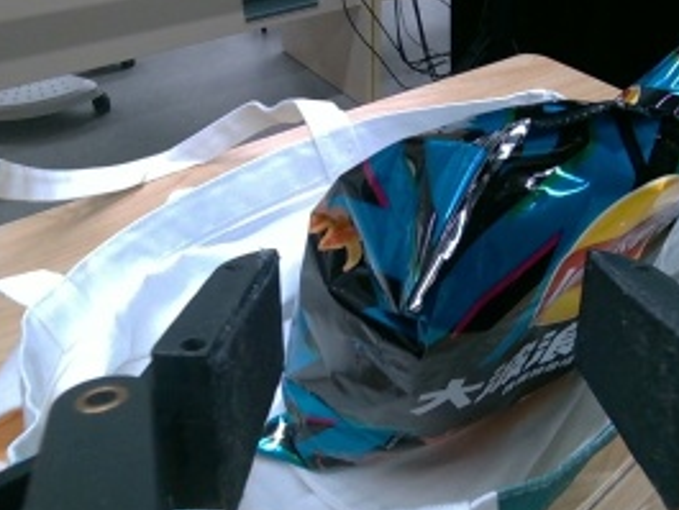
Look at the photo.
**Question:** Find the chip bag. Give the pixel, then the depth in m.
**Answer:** (498,260), 0.130 m

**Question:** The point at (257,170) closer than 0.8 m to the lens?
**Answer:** yes

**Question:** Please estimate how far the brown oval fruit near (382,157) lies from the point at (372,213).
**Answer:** no brown oval fruit in this image

